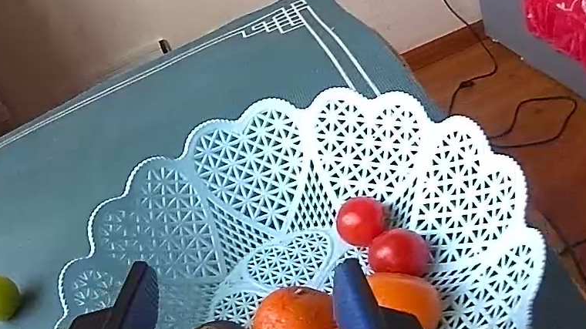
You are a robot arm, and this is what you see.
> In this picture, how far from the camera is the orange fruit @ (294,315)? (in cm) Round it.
18
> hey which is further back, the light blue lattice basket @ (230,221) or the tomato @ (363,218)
light blue lattice basket
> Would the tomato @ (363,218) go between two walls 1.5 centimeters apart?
No
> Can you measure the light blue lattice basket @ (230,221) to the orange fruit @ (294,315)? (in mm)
101
